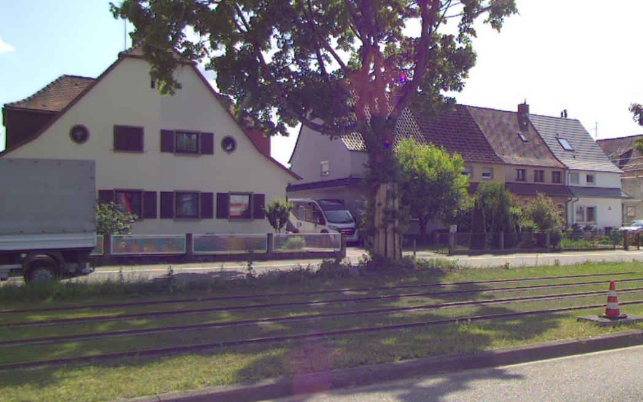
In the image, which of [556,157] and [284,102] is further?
[556,157]

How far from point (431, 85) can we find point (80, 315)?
42.6ft

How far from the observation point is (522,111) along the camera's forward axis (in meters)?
49.9

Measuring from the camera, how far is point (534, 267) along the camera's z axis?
56.8ft

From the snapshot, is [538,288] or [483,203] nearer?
[538,288]

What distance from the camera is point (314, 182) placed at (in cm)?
4044

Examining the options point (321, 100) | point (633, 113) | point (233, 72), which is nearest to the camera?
point (321, 100)

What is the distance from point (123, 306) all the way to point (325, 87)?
906 cm

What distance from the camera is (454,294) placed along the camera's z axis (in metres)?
12.0

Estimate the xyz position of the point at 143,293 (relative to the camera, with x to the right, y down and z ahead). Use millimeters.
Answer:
(-3458, 1749, 12137)

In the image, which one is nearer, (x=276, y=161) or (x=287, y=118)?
(x=287, y=118)

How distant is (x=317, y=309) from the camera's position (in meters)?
9.87

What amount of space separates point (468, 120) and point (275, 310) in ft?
126

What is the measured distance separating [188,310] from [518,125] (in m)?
42.8

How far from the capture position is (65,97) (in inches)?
1049

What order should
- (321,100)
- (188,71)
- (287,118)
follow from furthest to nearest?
(188,71) → (287,118) → (321,100)

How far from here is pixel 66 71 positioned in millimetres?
30713

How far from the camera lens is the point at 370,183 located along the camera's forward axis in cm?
1789

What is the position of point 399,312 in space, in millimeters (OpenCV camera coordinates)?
(1268, 1738, 9670)

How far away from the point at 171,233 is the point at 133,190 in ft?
19.3

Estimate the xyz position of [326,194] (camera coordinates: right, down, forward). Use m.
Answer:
(0.36, -0.37, 36.10)

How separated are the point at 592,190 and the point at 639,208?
9544mm

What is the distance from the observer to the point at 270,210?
95.0 feet
